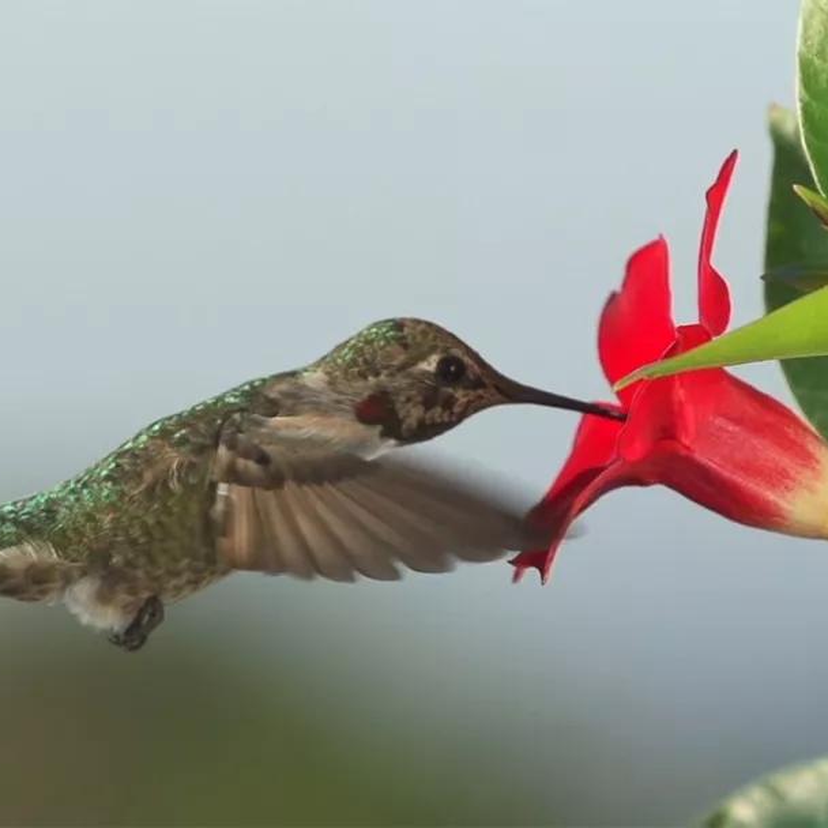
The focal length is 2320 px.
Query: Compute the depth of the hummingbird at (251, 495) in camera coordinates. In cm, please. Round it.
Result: ~31 centimeters
